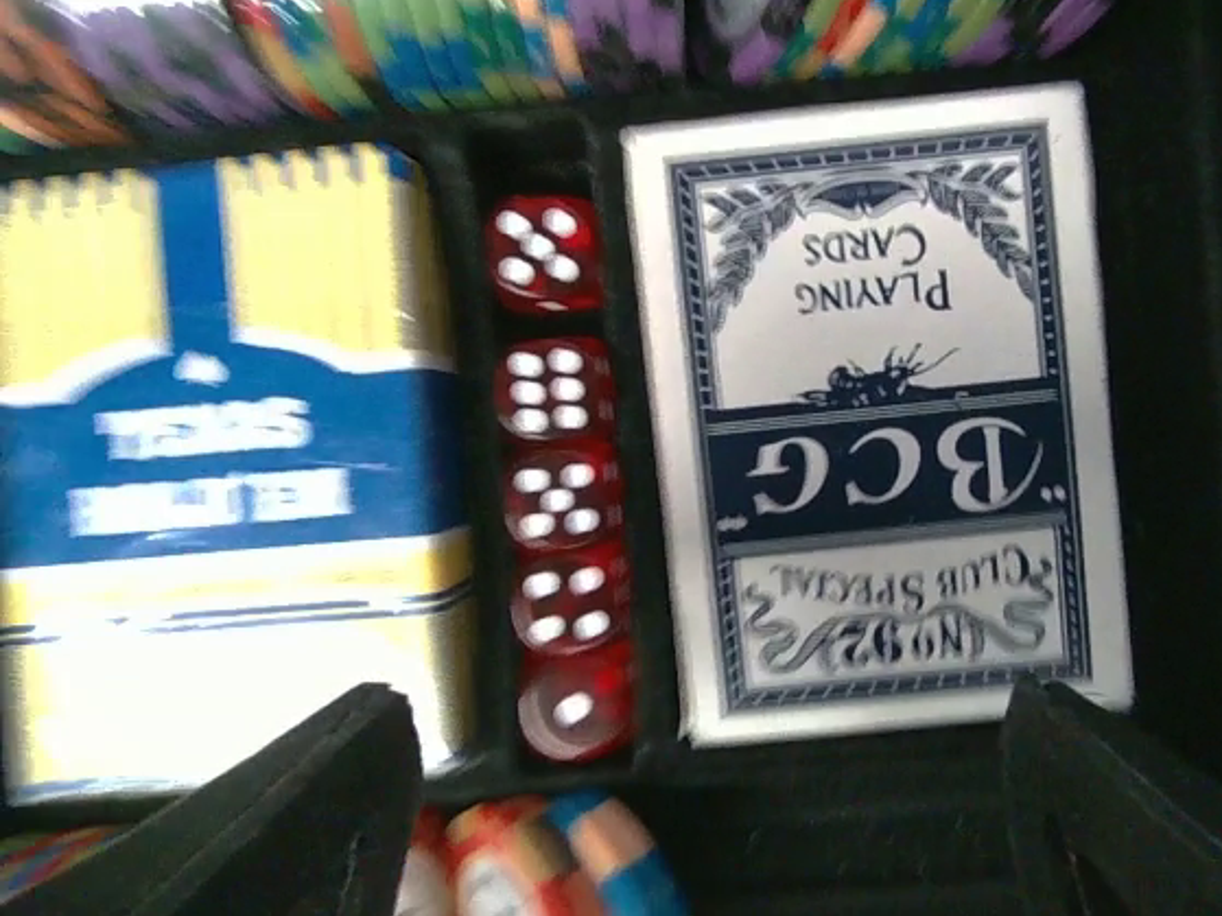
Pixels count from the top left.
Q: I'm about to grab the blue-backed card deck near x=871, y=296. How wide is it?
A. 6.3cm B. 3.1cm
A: A.
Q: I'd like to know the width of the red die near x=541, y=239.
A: 1.7cm.
